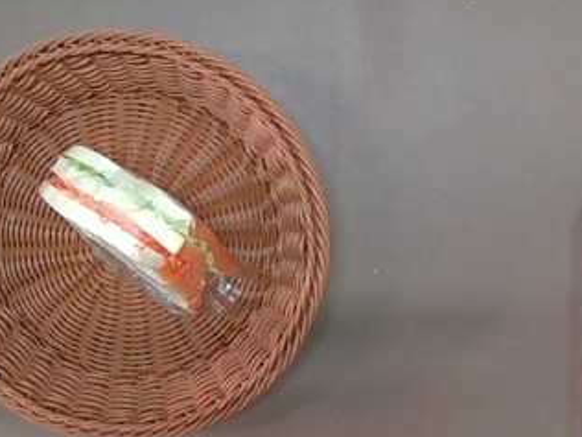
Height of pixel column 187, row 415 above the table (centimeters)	5
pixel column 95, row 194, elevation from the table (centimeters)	8
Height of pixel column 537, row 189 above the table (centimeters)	0
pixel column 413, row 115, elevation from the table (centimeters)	0
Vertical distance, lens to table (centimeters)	56
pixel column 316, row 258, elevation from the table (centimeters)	5
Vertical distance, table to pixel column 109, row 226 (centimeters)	10
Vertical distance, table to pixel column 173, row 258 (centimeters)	12
